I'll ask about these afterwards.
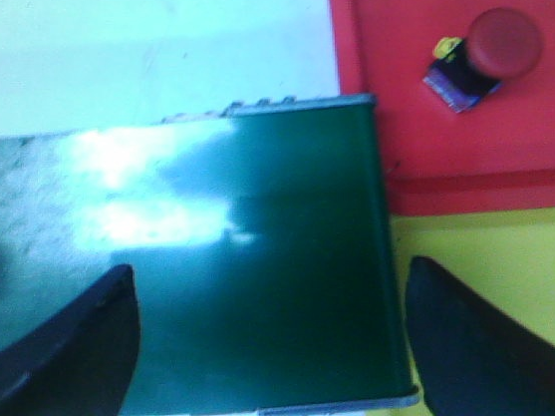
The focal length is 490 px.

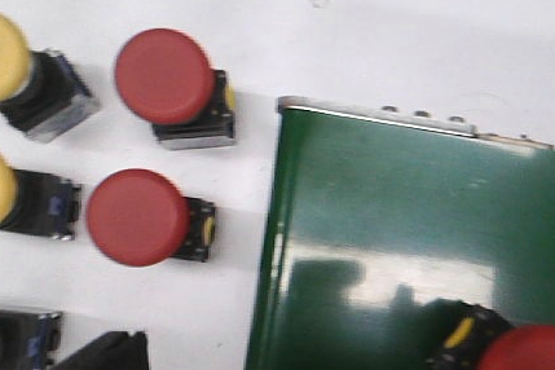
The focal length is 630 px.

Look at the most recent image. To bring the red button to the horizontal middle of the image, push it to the right.
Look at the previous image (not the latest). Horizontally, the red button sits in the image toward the right.
